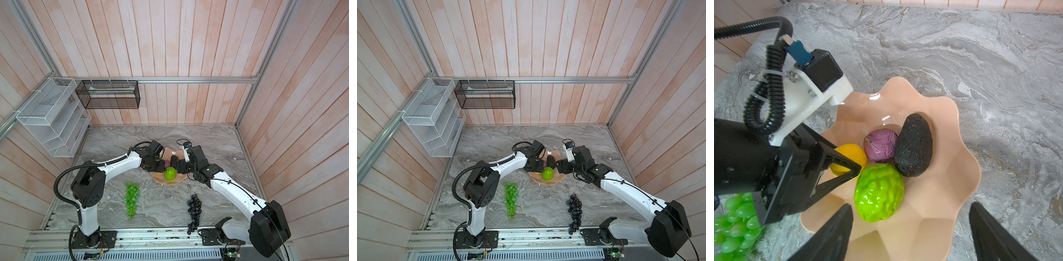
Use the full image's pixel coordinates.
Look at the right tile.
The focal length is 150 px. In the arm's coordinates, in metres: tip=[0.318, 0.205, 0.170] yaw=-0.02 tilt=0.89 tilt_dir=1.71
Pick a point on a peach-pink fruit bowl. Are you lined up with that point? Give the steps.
Peach-pink fruit bowl: at (936, 203)
Going straight down, the gripper lands at: (925, 201)
Error right in the picture ≈ 0.015 m
Error up in the picture ≈ -0.003 m
Picture right, in the arm's axes = (cos(yaw), sin(yaw)) = (cos(-0.02), sin(-0.02)) = (1.000, -0.020)
Picture up, in the arm's axes = (-sin(yaw), cos(yaw)) = (0.020, 1.000)
Move = error right × picture right + error up × picture up = 0.015 × (1.000, -0.020) + (-0.003) × (0.020, 1.000) = (0.015, -0.003) m
Target = tip + move = (0.318, 0.205) + (0.015, -0.003) = (0.333, 0.202) m
Distance to move = √(0.015² + (-0.003)²) = 0.015 m
Lined up (within 0.02 m)? 0.015 < 0.02, so yes
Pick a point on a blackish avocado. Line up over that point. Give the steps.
Blackish avocado: at (914, 145)
Going straight down, the gripper lands at: (925, 201)
Error right in the picture ≈ -0.009 m
Error up in the picture ≈ 0.069 m
Picture right, in the arm's axes = (cos(yaw), sin(yaw)) = (cos(-0.02), sin(-0.02)) = (1.000, -0.020)
Picture up, in the arm's axes = (-sin(yaw), cos(yaw)) = (0.020, 1.000)
Move = error right × picture right + error up × picture up = -0.009 × (1.000, -0.020) + 0.069 × (0.020, 1.000) = (-0.008, 0.069) m
Target = tip + move = (0.318, 0.205) + (-0.008, 0.069) = (0.310, 0.274) m
Distance to move = √((-0.008)² + 0.069²) = 0.069 m
Lined up before moving (within 0.02 m)? 0.069 ≥ 0.02, so no
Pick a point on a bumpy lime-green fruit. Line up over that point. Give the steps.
Bumpy lime-green fruit: at (878, 192)
Going straight down, the gripper lands at: (925, 201)
Error right in the picture ≈ -0.052 m
Error up in the picture ≈ 0.012 m
Picture right, in the arm's axes = (cos(yaw), sin(yaw)) = (cos(-0.02), sin(-0.02)) = (1.000, -0.020)
Picture up, in the arm's axes = (-sin(yaw), cos(yaw)) = (0.020, 1.000)
Move = error right × picture right + error up × picture up = -0.052 × (1.000, -0.020) + 0.012 × (0.020, 1.000) = (-0.052, 0.013) m
Target = tip + move = (0.318, 0.205) + (-0.052, 0.013) = (0.266, 0.218) m
Distance to move = √((-0.052)² + 0.013²) = 0.054 m
Lined up before moving (within 0.02 m)? 0.054 ≥ 0.02, so no
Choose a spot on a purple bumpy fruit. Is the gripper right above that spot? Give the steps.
Purple bumpy fruit: at (880, 146)
Going straight down, the gripper lands at: (925, 201)
Error right in the picture ≈ -0.061 m
Error up in the picture ≈ 0.072 m
Picture right, in the arm's axes = (cos(yaw), sin(yaw)) = (cos(-0.02), sin(-0.02)) = (1.000, -0.020)
Picture up, in the arm's axes = (-sin(yaw), cos(yaw)) = (0.020, 1.000)
Move = error right × picture right + error up × picture up = -0.061 × (1.000, -0.020) + 0.072 × (0.020, 1.000) = (-0.060, 0.073) m
Target = tip + move = (0.318, 0.205) + (-0.060, 0.073) = (0.258, 0.278) m
Distance to move = √((-0.060)² + 0.073²) = 0.094 m
Lined up (within 0.02 m)? 0.094 ≥ 0.02, so no
